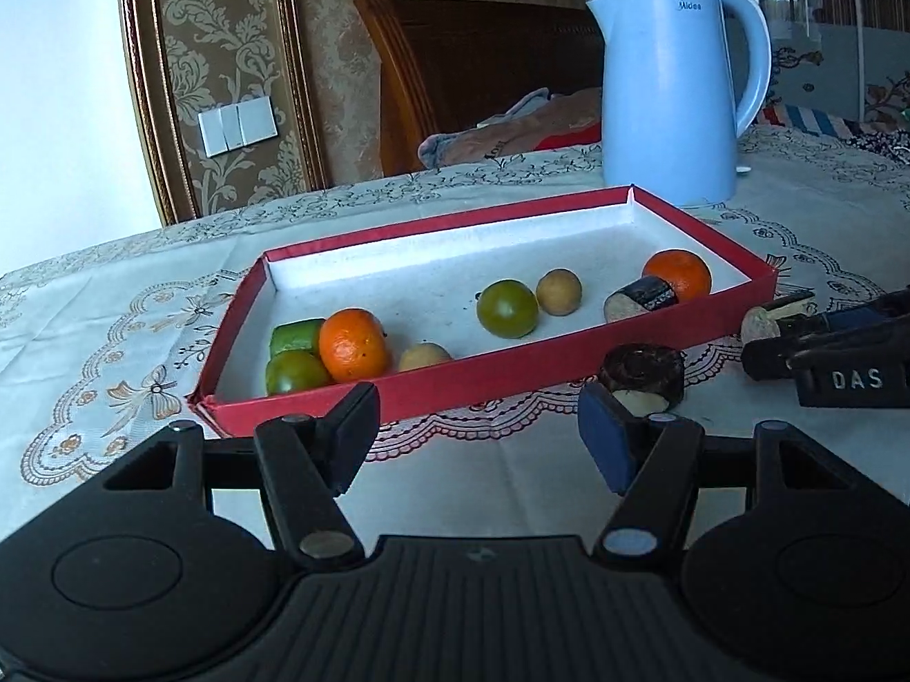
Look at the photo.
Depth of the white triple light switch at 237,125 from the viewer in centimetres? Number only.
94.1
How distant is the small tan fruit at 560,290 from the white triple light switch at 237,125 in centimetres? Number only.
88.8
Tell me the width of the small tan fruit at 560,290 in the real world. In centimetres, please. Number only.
2.7
